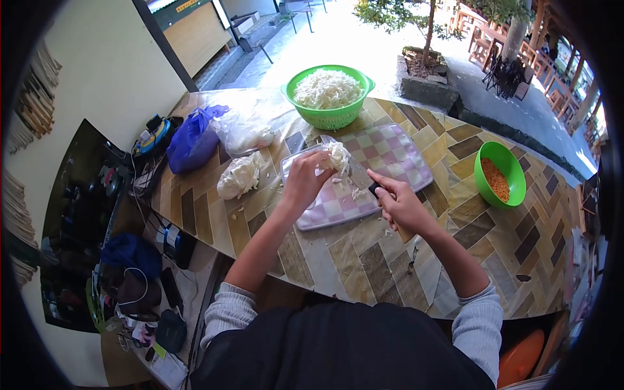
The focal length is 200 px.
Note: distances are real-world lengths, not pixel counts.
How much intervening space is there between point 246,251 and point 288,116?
0.458 metres

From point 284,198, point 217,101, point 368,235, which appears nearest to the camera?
point 284,198

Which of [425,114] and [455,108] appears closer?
[425,114]

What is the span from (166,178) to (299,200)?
0.575m

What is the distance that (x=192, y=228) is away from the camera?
0.494 metres

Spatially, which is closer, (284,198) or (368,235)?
(284,198)

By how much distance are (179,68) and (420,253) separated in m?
1.292

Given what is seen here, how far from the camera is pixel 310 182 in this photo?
0.346 m

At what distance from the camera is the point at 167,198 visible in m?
0.560

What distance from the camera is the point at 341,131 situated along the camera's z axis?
55.5 centimetres

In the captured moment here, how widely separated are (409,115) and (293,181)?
1.496 ft

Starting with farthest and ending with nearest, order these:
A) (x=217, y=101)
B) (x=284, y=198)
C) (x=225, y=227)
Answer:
(x=217, y=101)
(x=225, y=227)
(x=284, y=198)

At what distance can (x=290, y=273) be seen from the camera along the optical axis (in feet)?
1.334

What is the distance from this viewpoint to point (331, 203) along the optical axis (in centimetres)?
45.3

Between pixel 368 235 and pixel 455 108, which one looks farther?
pixel 455 108

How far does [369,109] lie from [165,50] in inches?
40.76

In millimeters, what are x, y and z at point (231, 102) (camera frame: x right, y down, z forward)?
(-313, -349, 700)

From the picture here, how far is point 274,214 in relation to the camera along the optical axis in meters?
0.338

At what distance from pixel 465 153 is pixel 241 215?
0.670 metres

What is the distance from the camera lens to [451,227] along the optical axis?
38.8 centimetres

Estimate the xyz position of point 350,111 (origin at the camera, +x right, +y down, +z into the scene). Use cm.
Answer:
(9.9, -19.1, 46.0)

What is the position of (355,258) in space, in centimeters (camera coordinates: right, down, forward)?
(9.7, 14.7, 40.2)

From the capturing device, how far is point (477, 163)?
37.3cm
